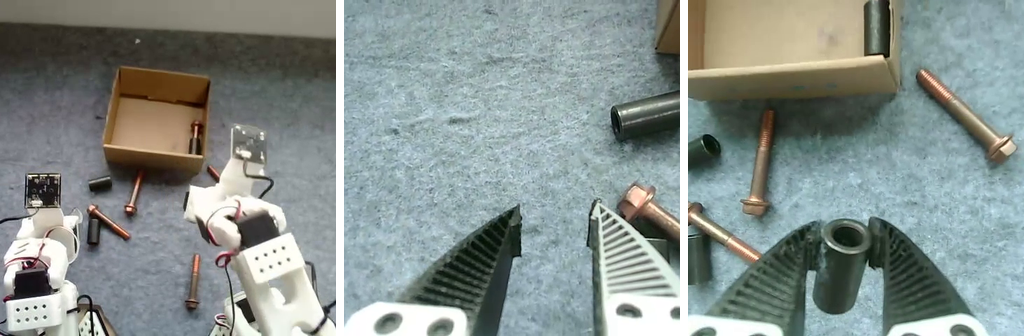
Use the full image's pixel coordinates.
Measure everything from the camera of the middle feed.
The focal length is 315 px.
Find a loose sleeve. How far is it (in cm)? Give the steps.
Position in the image: (651, 114)
Edges: (647, 97), (655, 132)
Span in pixels = sqrt((655 - 647)**2 + (132 - 97)**2) = 36 px
Real span ~ 1.7 cm
Distance from the camera = focal length * real span / span in pixels = 315 * 1.7 / 36 = 14.9 cm
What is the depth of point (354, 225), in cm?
16.4
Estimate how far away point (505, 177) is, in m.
0.16
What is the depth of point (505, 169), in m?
0.16
